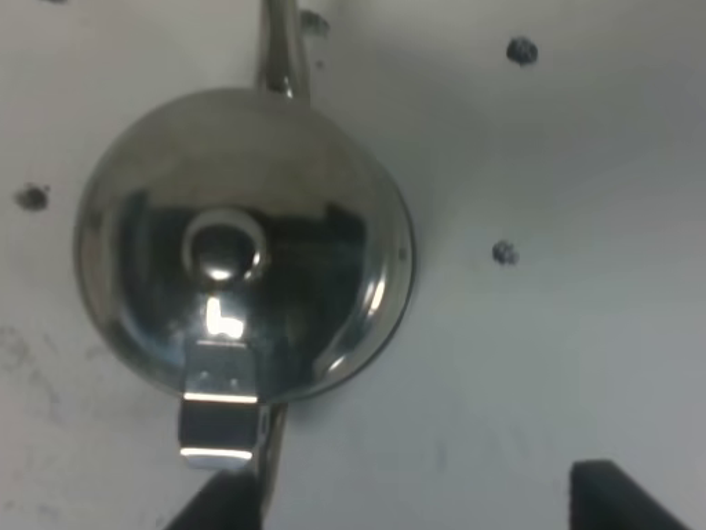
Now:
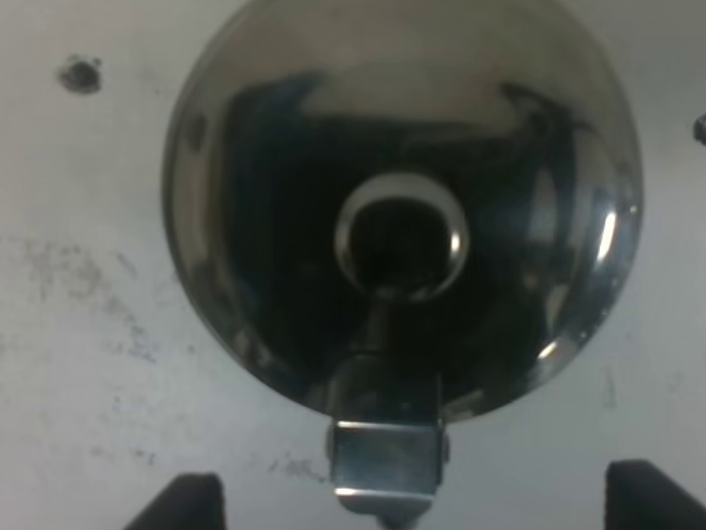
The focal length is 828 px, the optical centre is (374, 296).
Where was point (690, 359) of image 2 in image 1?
[500, 431]
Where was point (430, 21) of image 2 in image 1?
[253, 127]
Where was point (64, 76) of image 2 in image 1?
[20, 198]
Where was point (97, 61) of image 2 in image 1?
[46, 187]
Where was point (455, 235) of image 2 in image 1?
[259, 249]
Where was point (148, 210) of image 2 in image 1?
[73, 300]
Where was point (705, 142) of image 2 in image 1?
[501, 262]
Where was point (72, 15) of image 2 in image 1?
[31, 153]
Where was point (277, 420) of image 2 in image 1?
[165, 479]
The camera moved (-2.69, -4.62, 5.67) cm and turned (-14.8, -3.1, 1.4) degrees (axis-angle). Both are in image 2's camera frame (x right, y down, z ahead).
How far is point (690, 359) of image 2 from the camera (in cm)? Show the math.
Same point in image 1: (500, 431)
Lens distortion: small
Corrected for the turn = (500, 431) rotated by (14.8, 3.1, -1.4) degrees = (546, 212)
Parallax in y = 212 − 359 = -147 px
Pixels from centre = 212 − 296 = -84 px
Depth = (focal length × move down − pixels from centre × move ahead) ÷ parallax = (828 × (-4.62) − (-84) × 5.67) ÷ (-147) = (-3825.36 − (-476.28)) ÷ (-147) = -3349.08 ÷ (-147) = 22.8 cm
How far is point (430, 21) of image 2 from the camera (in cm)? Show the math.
Same point in image 1: (253, 127)
Lens distortion: small
Corrected for the turn = (253, 127) rotated by (14.8, 3.1, -1.4) degrees = (282, -109)
Parallax in x = 282 − 430 = -148 px
Pixels from centre = 282 − 374 = -92 px
Depth = (focal length × move right − pixels from centre × move ahead) ÷ parallax = (828 × (-2.69) − (-92) × 5.67) ÷ (-148) = (-2227.32 − (-521.64)) ÷ (-148) = -1705.68 ÷ (-148) = 11.5 cm
